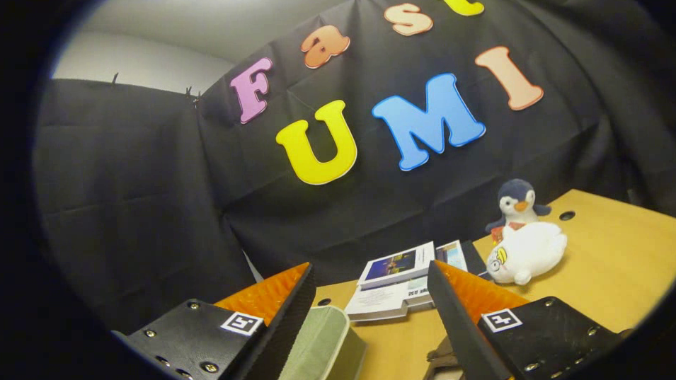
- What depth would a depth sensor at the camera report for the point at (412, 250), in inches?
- about 26.5 inches
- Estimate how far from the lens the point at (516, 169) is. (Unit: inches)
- about 24.9 inches
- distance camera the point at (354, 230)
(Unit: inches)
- about 36.5 inches
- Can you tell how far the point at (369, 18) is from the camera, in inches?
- about 29.0 inches
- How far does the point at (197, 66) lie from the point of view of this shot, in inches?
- about 77.2 inches
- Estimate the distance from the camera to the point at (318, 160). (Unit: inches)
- about 36.7 inches
